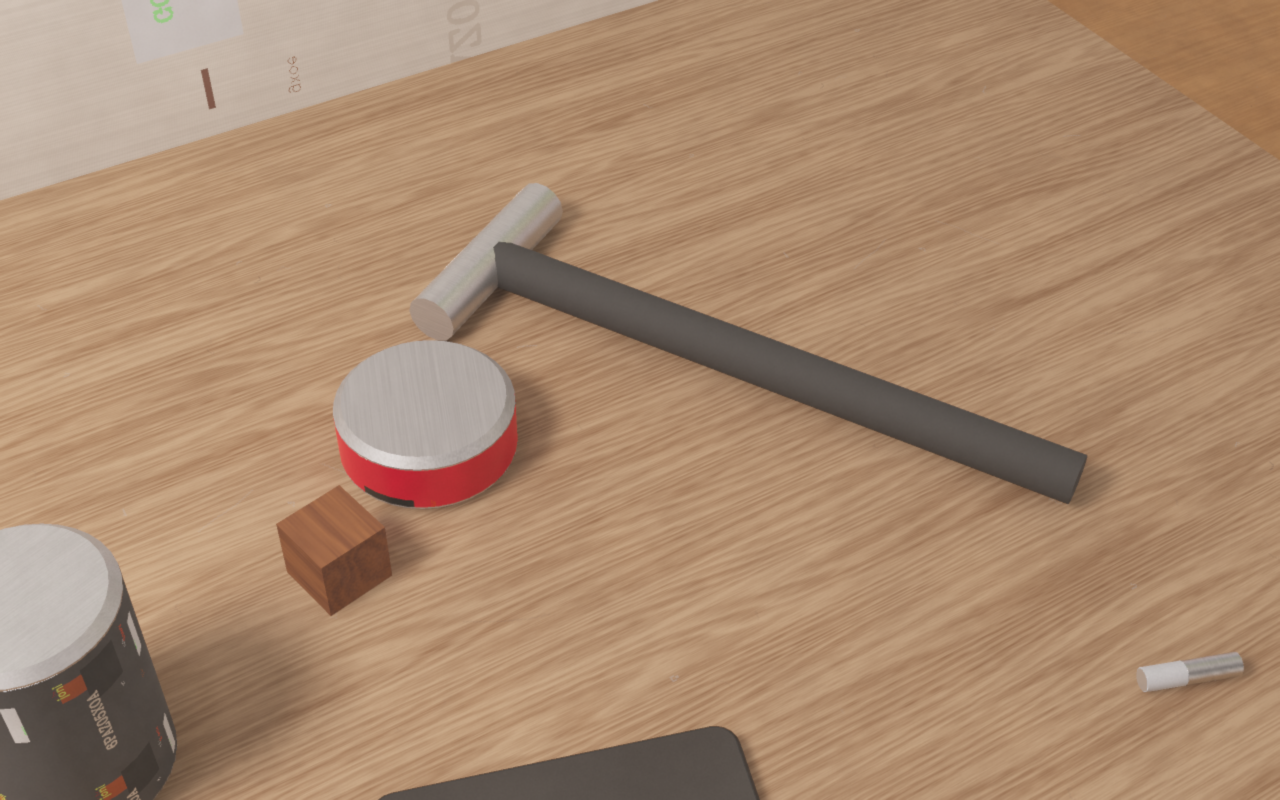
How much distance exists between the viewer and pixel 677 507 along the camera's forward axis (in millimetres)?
734

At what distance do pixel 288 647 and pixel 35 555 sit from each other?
136 millimetres

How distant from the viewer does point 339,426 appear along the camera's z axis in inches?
28.46

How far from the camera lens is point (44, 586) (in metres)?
0.558

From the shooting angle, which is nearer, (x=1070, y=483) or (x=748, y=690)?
(x=748, y=690)

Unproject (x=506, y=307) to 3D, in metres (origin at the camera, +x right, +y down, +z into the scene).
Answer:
(-0.071, -0.049, 0.831)

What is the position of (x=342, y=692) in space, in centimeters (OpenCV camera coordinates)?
(-12.5, 12.3, 65.9)

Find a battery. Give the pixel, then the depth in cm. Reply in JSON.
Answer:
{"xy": [1189, 671], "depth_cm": 66.1}

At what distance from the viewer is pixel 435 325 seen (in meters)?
0.805

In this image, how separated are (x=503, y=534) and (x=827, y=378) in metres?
0.175

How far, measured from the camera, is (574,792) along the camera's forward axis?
2.027 ft

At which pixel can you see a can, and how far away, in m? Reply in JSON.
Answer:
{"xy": [426, 424], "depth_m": 0.721}

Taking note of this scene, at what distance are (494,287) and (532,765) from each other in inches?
11.37

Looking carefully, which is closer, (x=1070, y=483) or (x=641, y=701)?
(x=641, y=701)

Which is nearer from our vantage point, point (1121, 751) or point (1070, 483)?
point (1121, 751)

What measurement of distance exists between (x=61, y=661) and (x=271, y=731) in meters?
0.126

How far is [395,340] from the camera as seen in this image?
812 mm

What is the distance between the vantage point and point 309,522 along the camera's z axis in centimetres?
68.0

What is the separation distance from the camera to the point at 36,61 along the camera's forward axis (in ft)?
2.780
